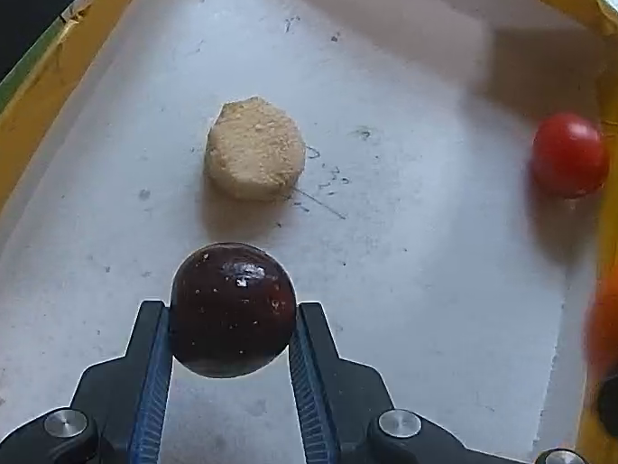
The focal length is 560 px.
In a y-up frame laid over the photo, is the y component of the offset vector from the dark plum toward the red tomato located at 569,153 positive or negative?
positive

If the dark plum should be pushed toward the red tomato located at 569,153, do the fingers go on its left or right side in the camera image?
left

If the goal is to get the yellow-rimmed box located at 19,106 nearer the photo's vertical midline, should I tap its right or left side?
left

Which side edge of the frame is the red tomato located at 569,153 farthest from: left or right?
left

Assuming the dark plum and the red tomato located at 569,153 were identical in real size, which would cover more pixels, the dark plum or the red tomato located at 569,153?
the dark plum

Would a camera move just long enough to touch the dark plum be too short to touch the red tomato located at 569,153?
yes

